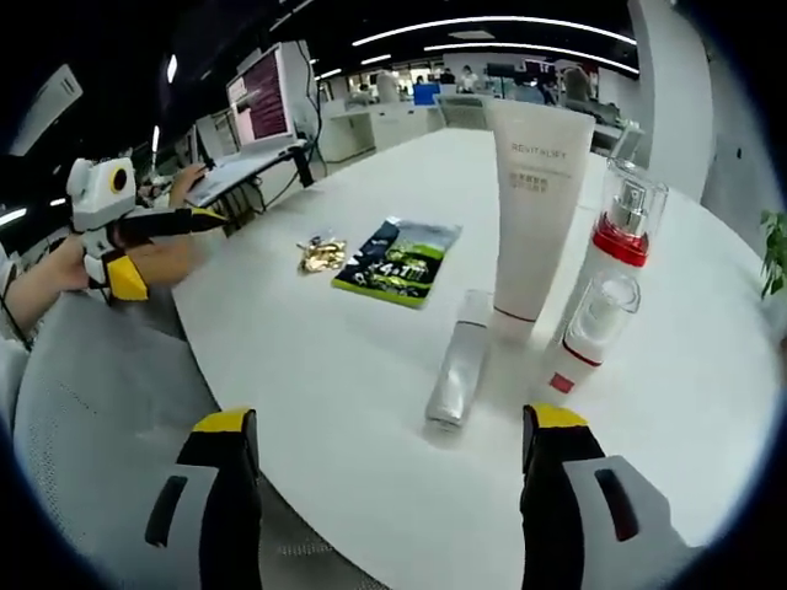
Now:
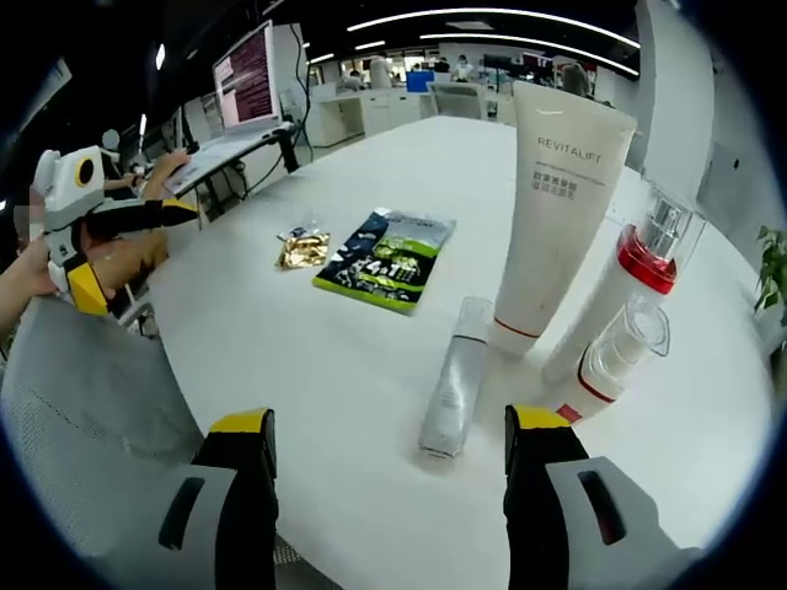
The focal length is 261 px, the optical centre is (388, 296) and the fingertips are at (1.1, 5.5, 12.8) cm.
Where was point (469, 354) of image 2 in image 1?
[470, 337]
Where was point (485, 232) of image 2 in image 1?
[487, 235]
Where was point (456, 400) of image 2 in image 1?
[460, 377]
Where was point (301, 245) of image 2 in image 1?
[320, 252]
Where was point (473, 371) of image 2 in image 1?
[475, 351]
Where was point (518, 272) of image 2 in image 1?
[508, 263]
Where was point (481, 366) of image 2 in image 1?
[482, 347]
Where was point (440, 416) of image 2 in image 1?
[446, 393]
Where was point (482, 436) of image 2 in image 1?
[486, 410]
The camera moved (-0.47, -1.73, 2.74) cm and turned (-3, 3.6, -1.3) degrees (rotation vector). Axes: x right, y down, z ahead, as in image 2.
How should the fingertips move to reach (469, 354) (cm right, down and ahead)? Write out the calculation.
Same point in image 1: (470, 337)
Lens distortion: small
Corrected for the turn = (470, 337) rotated by (3, -3.6, 1.3) degrees = (451, 324)
Parallax in y = 324 - 354 = -30 px
Pixels from centre = 324 - 296 = 28 px
Depth = (focal length × move down - pixels from centre × move ahead) / parallax = (261 × (-1.73) - 28 × 2.74) / (-30) = (-451.53 - 76.72) / (-30) = -528.25 / (-30) = 17.6 cm
Right of the camera ≈ 5.7 cm
Down from the camera ≈ 4.1 cm
Offset = (right, down, depth) - fingertips = (5.7, 4.1, 17.6) - (1.1, 5.5, 12.8) = (4.6, -1.4, 4.8) cm
Between the fingers? no
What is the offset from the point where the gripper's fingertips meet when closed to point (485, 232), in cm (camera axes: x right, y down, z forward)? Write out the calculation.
Same point in image 1: (487, 235)
Lens distortion: too large to triangulate
Depth ≈ 30.8 cm
Right of the camera ≈ 12.2 cm
Down from the camera ≈ -8.1 cm
Offset = (right, down, depth) - fingertips = (12.2, -8.1, 30.8) - (1.1, 5.5, 12.8) = (11.1, -13.6, 18.0) cm
Between the fingers? no
